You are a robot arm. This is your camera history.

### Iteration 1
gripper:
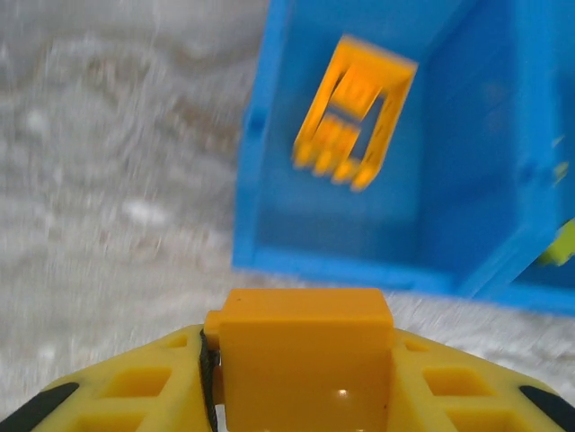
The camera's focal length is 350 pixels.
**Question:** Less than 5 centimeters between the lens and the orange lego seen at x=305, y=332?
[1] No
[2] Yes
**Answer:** 1

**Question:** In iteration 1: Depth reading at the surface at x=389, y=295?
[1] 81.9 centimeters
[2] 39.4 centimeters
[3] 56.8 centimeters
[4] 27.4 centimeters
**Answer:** 4


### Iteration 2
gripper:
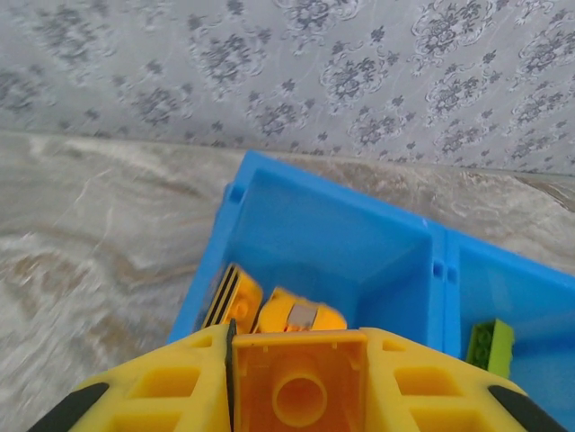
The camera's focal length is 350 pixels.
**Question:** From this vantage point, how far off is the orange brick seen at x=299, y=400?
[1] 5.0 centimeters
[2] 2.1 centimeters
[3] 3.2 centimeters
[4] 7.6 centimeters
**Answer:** 4

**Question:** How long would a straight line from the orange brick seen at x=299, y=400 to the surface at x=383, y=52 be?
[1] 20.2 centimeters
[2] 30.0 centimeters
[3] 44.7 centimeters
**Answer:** 2


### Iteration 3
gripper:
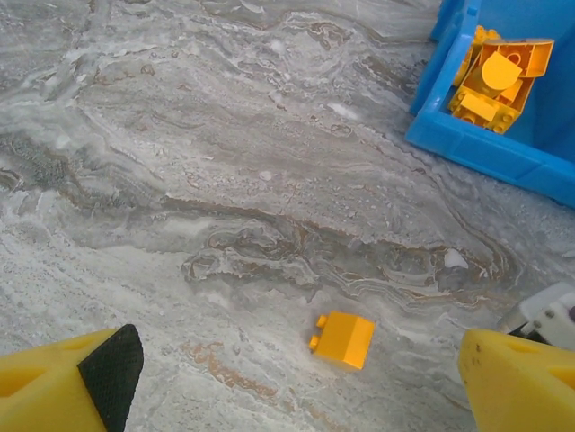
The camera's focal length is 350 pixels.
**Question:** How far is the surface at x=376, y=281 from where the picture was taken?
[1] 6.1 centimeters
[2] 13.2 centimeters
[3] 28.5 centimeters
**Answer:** 3

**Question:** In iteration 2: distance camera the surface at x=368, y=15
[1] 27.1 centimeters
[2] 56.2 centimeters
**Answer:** 1

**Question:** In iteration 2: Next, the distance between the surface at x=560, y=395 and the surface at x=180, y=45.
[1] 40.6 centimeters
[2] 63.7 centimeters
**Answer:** 1

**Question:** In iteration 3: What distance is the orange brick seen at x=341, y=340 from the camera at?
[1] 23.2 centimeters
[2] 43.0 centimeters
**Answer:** 1

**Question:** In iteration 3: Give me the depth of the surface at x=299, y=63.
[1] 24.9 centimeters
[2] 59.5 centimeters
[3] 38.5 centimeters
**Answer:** 3

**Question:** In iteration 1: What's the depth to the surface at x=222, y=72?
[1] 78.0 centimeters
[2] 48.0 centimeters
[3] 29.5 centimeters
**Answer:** 3

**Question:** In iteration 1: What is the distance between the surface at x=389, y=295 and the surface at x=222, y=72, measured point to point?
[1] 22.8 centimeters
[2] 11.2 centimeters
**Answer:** 1

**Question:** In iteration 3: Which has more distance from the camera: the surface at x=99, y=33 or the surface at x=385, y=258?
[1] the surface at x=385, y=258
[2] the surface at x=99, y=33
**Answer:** 2

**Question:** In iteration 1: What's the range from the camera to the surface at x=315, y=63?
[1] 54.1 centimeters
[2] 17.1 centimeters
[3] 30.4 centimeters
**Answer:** 3

